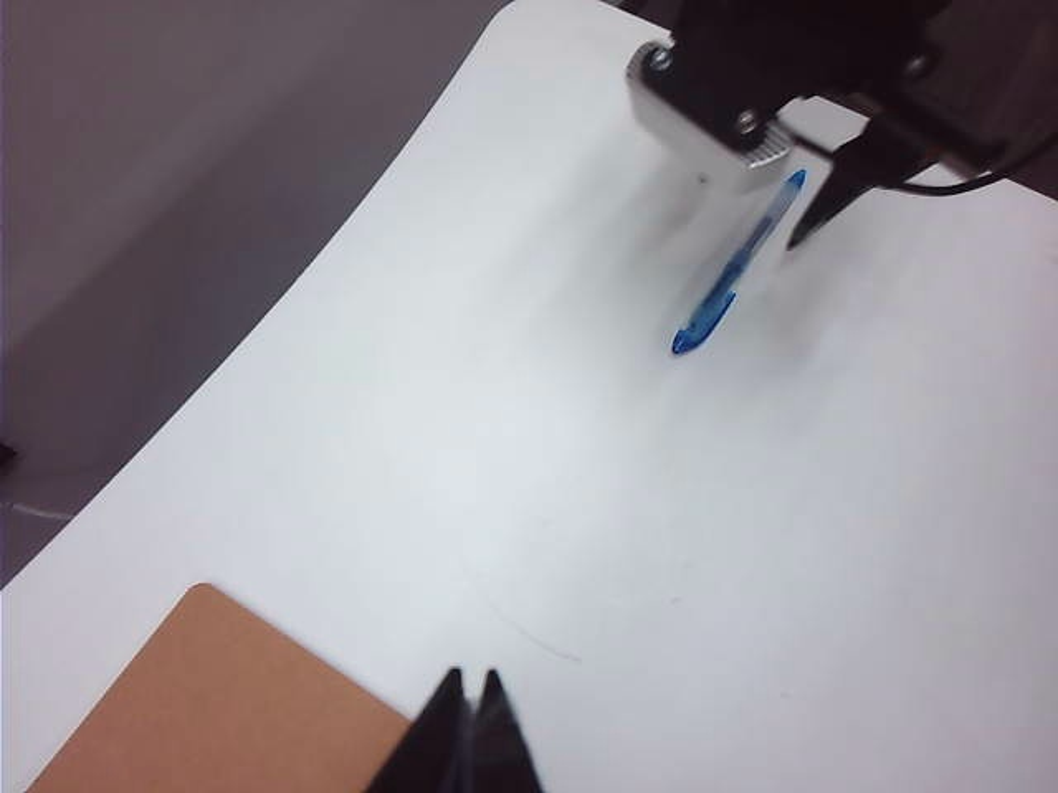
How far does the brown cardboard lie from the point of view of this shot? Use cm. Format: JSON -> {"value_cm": 33.1}
